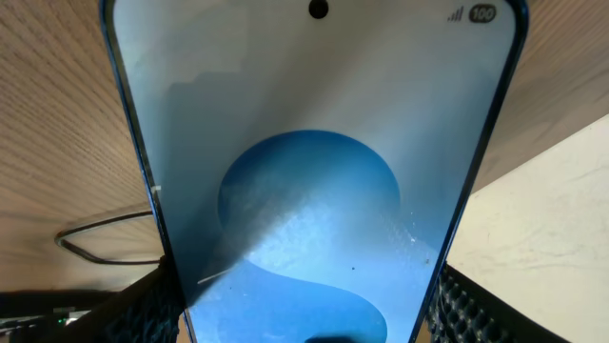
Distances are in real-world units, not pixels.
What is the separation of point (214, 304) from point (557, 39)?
0.22 meters

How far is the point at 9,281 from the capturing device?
0.33 metres

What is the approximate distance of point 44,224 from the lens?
219 mm

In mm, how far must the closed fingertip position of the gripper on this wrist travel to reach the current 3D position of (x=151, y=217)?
214

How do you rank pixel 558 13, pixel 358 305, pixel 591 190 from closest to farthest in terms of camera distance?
1. pixel 358 305
2. pixel 558 13
3. pixel 591 190

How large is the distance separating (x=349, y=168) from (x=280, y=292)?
43 millimetres

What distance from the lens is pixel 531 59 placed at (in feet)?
0.62

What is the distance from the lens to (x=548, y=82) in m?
0.23

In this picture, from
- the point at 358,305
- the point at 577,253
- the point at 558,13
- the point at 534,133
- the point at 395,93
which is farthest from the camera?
the point at 577,253

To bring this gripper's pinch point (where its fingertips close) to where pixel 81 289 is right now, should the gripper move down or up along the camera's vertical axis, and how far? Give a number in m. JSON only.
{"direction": "down", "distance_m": 0.143}

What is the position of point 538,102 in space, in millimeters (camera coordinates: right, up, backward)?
(195, 59, -258)

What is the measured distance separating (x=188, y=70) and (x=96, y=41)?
65mm

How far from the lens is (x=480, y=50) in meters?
0.06

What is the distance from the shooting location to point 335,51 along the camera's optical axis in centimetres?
6.1

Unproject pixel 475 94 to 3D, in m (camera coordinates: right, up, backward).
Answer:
(0.035, 0.016, -0.065)

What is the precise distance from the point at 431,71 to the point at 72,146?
6.41 inches

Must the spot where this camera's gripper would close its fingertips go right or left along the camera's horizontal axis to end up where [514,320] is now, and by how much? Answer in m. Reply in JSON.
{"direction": "right", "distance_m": 0.043}

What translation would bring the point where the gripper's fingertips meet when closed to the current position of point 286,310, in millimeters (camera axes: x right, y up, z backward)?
(-5, -8, 3)

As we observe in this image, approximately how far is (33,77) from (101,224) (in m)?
0.17

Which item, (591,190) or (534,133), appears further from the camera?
(591,190)

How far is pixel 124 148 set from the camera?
16.1 centimetres

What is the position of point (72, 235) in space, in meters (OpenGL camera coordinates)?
(-0.194, -0.053, -0.254)

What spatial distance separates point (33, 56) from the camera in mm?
100

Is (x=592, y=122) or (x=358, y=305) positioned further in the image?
(x=592, y=122)

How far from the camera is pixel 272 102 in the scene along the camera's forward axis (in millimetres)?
65

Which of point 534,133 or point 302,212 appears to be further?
point 534,133

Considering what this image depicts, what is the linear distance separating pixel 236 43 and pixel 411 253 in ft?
0.22
